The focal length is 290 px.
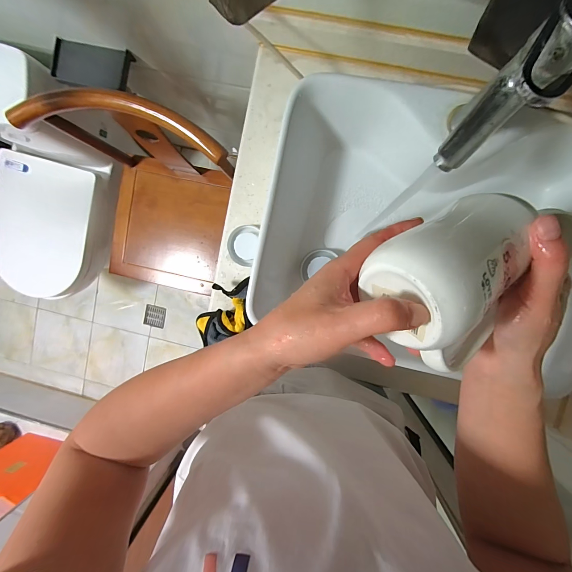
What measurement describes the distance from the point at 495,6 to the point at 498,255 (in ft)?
1.034

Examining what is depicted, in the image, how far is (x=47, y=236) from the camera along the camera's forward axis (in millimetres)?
1140

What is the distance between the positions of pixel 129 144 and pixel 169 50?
1.049ft

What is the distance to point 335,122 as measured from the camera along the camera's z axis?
1.403ft

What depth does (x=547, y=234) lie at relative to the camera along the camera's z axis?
185mm

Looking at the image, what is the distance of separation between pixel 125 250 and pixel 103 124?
376 mm

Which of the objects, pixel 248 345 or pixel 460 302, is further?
pixel 248 345

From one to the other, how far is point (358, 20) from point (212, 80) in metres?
0.954

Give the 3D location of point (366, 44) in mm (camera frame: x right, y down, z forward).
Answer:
(125, -378, 449)

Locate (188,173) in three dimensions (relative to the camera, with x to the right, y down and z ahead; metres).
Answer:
(-0.289, -0.332, 0.850)

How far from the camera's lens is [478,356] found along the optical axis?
0.799ft

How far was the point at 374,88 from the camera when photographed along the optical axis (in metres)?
0.372

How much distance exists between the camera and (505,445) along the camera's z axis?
0.246 m

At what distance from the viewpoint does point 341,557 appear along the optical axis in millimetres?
164

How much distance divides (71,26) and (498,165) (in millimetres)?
887

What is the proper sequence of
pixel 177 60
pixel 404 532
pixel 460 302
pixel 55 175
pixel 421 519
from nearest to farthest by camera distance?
pixel 460 302, pixel 404 532, pixel 421 519, pixel 177 60, pixel 55 175

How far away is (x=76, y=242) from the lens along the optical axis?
1.245m

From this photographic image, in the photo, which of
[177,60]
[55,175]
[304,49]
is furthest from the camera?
[55,175]

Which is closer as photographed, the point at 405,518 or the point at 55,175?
the point at 405,518

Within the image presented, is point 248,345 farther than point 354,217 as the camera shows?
No

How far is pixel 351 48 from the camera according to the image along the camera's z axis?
466 mm

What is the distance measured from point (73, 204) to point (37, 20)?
0.711m

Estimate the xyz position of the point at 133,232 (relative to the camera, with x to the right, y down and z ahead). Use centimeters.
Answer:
(-47.8, -16.7, 90.1)
